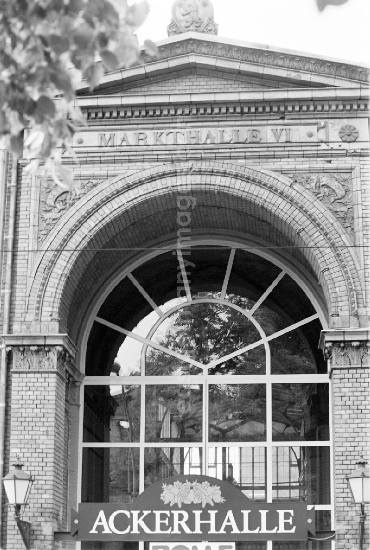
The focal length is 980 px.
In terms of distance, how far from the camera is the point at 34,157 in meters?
6.90

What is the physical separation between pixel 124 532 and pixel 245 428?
112 inches

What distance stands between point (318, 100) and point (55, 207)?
14.5 feet

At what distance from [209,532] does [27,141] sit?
9123 mm

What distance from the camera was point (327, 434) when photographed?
1577 cm

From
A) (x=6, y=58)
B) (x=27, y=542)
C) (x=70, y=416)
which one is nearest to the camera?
(x=6, y=58)

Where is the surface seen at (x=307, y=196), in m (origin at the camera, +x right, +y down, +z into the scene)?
(1.88, -1.20, 15.01)

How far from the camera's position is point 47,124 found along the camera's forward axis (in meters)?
6.40

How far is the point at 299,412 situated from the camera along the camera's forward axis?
15.9 meters

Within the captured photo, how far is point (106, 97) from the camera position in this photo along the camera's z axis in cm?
1546

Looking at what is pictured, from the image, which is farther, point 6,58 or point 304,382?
point 304,382

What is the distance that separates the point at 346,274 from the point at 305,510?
11.5 feet

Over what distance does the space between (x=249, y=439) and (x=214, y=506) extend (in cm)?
185

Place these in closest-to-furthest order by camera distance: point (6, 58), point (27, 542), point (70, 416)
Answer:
point (6, 58)
point (27, 542)
point (70, 416)

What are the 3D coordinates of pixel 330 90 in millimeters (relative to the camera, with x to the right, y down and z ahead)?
(2257, -2860, 15195)

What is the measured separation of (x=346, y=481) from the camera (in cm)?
1387

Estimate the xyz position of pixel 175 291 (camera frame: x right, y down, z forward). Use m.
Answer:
(-0.17, 0.29, 17.02)

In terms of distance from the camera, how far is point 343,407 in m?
14.2

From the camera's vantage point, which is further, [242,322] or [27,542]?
[242,322]

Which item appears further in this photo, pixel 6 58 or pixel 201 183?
pixel 201 183

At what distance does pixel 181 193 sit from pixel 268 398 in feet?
11.9

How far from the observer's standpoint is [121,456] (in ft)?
52.3

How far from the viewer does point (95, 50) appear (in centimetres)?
613
